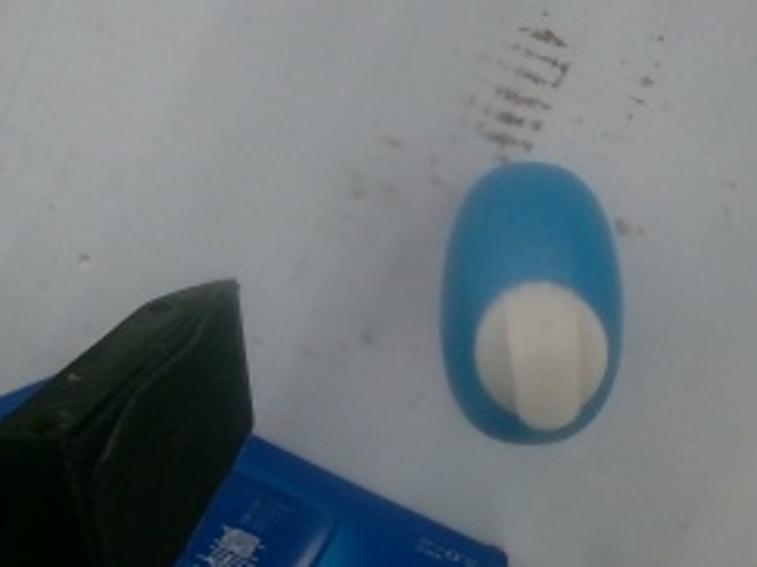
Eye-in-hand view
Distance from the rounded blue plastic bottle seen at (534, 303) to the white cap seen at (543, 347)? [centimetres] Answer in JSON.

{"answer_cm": 1.2}

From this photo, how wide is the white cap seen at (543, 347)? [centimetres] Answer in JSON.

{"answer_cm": 3.3}

